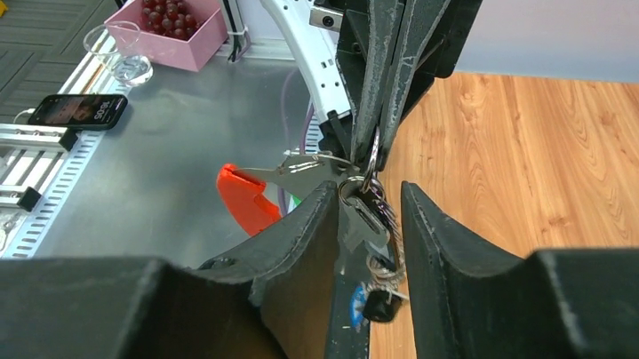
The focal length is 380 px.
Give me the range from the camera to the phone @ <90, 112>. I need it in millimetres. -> 655mm
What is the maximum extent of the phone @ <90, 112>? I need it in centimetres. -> 14.6cm
